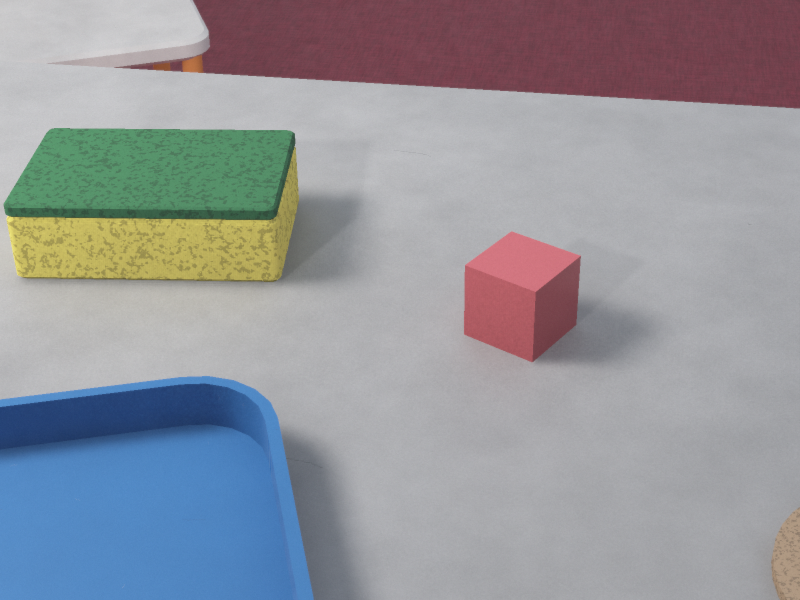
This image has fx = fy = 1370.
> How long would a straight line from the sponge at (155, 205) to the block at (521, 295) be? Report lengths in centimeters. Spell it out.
Sixteen centimetres
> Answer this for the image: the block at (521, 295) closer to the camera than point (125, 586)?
No
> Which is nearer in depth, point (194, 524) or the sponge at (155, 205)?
Point (194, 524)
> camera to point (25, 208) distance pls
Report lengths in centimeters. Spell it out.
Fifty-seven centimetres
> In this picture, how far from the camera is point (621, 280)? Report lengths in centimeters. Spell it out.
Fifty-eight centimetres
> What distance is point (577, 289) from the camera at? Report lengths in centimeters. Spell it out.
Fifty-five centimetres
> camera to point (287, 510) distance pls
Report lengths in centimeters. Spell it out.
Forty-three centimetres
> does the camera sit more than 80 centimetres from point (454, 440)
No
